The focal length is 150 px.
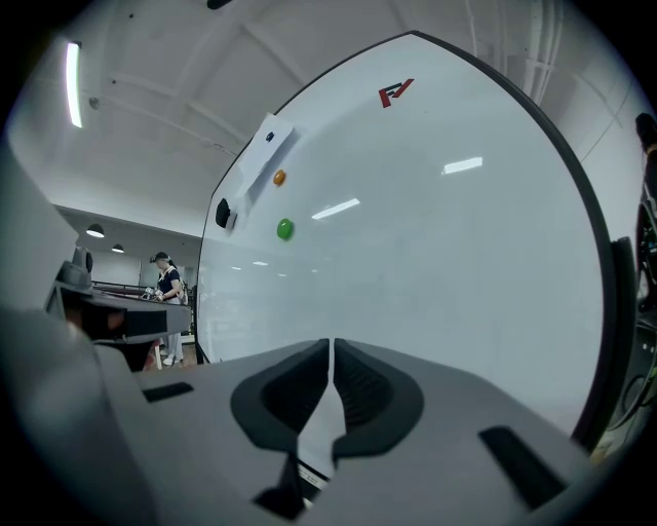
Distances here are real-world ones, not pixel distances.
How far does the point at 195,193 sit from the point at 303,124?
4057 millimetres

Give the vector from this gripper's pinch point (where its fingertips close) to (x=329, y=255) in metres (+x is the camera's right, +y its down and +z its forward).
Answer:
(0.004, -0.061, 0.065)

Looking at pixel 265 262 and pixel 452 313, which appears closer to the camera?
pixel 452 313

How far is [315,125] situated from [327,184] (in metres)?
0.162

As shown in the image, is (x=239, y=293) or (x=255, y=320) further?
(x=239, y=293)

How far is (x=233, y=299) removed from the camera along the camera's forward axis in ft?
1.071

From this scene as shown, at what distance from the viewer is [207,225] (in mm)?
705

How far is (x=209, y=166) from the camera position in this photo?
104.58 inches

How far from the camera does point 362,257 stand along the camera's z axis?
14.6 centimetres

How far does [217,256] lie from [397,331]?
580 millimetres

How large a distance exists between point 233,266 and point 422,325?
0.397m

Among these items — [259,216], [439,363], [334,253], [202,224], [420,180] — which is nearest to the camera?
[439,363]

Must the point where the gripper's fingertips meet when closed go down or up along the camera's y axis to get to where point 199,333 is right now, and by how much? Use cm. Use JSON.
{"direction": "down", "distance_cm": 31.0}

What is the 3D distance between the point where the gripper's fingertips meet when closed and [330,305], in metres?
0.055

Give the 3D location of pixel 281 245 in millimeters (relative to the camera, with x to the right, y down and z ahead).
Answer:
(-76, -26, 229)

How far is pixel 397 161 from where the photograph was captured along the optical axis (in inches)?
5.33

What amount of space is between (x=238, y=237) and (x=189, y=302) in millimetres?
3383

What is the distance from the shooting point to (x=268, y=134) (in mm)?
357

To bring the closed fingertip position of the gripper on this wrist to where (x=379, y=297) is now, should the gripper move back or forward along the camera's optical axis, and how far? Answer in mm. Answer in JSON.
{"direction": "forward", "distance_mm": 24}

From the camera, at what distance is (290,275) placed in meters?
0.207

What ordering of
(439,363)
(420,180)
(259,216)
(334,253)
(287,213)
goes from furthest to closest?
(259,216)
(287,213)
(334,253)
(420,180)
(439,363)

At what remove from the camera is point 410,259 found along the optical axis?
4.71 inches

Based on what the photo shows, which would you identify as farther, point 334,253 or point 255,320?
point 255,320

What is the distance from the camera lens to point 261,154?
14.49 inches

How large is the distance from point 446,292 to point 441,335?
0.108 ft

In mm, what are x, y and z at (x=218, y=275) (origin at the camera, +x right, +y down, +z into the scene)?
(-364, 44, 433)

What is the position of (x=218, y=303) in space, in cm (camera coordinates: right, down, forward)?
(-34.7, 12.7, 40.6)
